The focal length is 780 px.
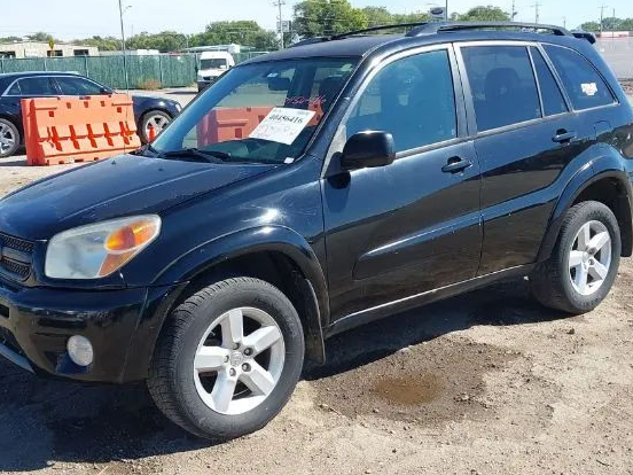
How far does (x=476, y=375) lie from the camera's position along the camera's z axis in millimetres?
4412

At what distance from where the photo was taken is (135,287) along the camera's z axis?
3.31m

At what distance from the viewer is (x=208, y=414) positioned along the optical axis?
3.51m

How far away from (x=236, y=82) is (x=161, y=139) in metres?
0.59

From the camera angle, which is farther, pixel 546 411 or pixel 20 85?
pixel 20 85

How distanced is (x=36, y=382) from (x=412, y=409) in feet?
6.86

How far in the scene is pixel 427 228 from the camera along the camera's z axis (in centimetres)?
425

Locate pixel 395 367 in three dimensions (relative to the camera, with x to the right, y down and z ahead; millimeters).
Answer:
(450, 749, 4528)

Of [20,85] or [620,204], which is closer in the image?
[620,204]

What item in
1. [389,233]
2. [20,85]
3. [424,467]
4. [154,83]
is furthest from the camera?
[154,83]

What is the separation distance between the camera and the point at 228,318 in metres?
3.53

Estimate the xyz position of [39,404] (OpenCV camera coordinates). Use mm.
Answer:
(-1469, 885, 4052)

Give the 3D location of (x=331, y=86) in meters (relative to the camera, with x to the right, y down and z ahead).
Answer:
(0.08, -0.80, 4.20)

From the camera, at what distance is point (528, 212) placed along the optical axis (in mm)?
4787

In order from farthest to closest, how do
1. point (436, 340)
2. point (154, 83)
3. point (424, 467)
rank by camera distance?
point (154, 83)
point (436, 340)
point (424, 467)

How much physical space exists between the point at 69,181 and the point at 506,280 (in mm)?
2676

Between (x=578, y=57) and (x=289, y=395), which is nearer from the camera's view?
(x=289, y=395)

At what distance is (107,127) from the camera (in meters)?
13.6

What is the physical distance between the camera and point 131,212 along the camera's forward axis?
347 cm

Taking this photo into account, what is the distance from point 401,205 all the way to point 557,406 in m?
1.28

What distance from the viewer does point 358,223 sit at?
12.9 feet

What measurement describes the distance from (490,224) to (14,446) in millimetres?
2825

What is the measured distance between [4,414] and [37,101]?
31.8 feet
